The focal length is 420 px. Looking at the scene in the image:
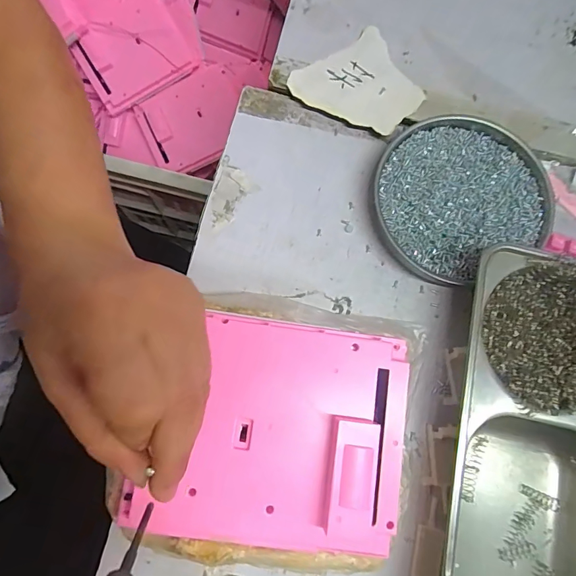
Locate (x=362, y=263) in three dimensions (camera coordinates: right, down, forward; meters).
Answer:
(0.059, -0.019, 0.330)

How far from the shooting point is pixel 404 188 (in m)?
0.333

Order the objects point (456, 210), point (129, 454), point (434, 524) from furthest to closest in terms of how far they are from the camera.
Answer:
point (456, 210), point (434, 524), point (129, 454)

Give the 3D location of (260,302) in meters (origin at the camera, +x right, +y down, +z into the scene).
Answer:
(-0.019, 0.010, 0.285)

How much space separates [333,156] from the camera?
346 mm

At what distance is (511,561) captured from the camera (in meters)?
0.286

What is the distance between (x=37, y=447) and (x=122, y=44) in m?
0.578

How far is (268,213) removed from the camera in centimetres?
33.3

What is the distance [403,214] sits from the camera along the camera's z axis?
0.333m

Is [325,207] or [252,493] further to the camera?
[325,207]

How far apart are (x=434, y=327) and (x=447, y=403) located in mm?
56

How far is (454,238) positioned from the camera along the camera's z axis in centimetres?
33.0

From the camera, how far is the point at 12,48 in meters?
0.241

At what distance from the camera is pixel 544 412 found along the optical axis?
0.890 ft

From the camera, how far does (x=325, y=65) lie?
1.160ft

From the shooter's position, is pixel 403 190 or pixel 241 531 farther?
pixel 403 190

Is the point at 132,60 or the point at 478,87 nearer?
the point at 478,87

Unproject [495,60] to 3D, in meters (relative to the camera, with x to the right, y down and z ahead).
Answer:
(0.180, -0.197, 0.361)

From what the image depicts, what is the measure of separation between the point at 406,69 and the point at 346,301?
0.213m

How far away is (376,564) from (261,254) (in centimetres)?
22.1

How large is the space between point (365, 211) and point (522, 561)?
272 millimetres

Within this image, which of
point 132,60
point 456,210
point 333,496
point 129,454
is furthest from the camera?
point 132,60

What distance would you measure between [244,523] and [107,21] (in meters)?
0.716
